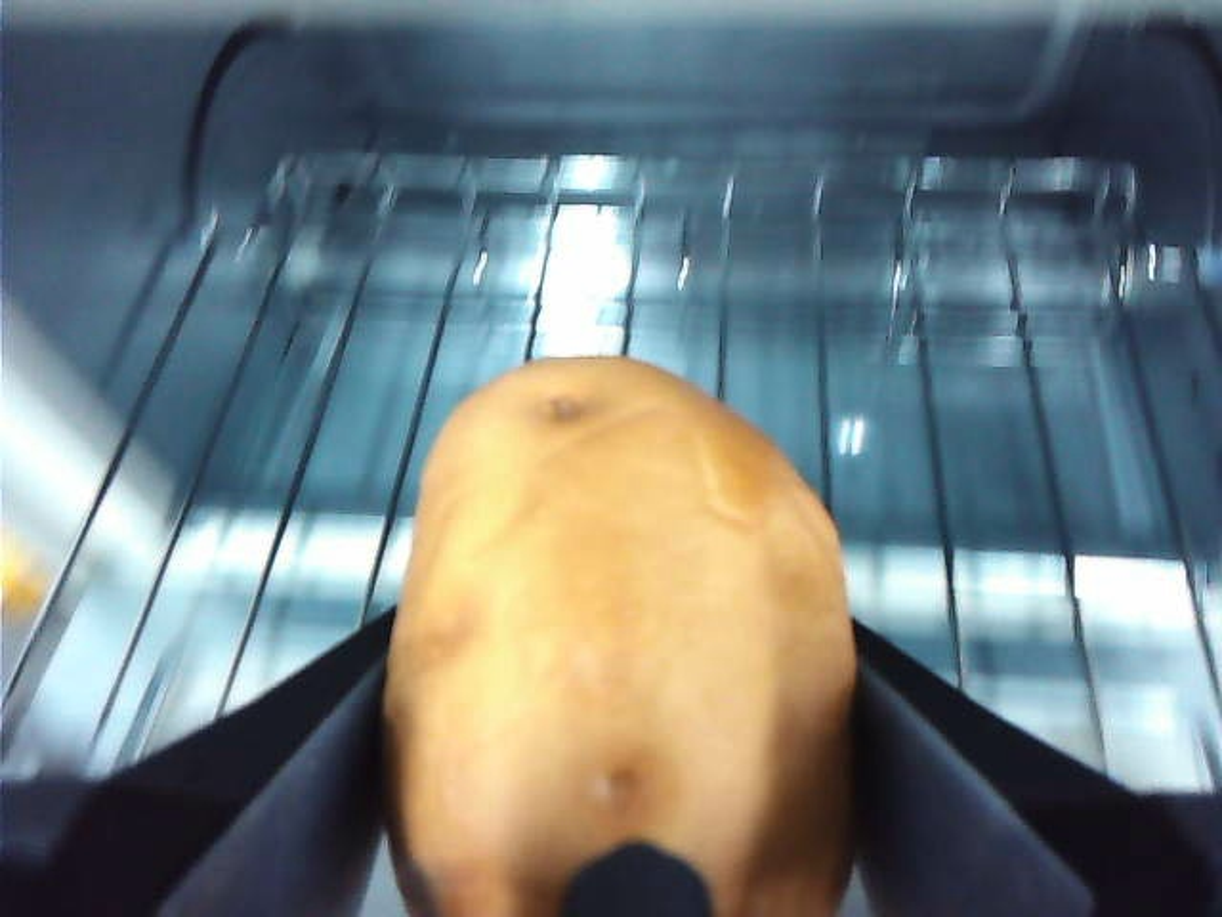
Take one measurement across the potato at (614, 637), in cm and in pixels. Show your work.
Physical size ≈ 5.5 cm
Endpoints: (392, 637), (852, 637)
Size in the image = 852 - 392 = 460 px
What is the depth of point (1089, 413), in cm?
25.7
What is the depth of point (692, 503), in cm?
9.4
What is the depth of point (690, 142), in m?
0.31
